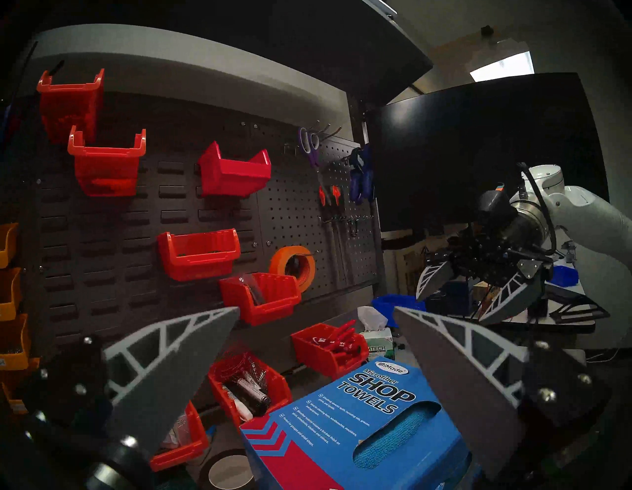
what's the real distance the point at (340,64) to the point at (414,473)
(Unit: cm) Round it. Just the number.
89

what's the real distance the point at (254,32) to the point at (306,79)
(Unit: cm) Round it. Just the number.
41

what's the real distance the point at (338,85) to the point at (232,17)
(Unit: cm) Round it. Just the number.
43

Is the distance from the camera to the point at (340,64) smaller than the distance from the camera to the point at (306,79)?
Yes.

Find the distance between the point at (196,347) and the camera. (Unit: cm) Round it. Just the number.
8

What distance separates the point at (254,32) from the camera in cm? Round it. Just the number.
50

